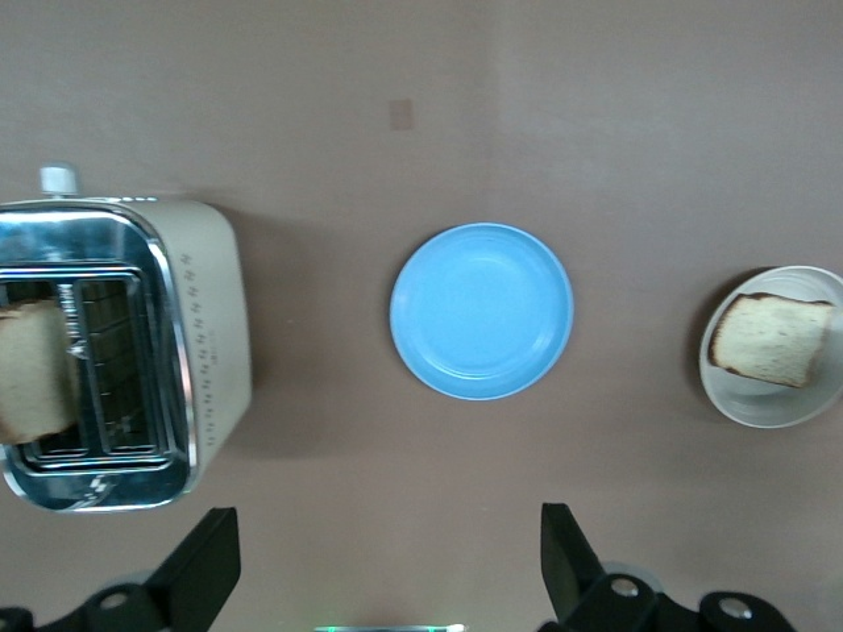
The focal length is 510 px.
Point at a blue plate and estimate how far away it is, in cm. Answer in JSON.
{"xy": [481, 310], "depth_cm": 57.4}
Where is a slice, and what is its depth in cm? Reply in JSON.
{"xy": [36, 378], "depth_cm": 37.2}
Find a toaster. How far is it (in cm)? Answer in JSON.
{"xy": [141, 277], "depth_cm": 37.0}
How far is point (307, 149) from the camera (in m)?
0.527
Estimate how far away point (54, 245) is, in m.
0.358
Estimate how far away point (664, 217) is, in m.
0.569
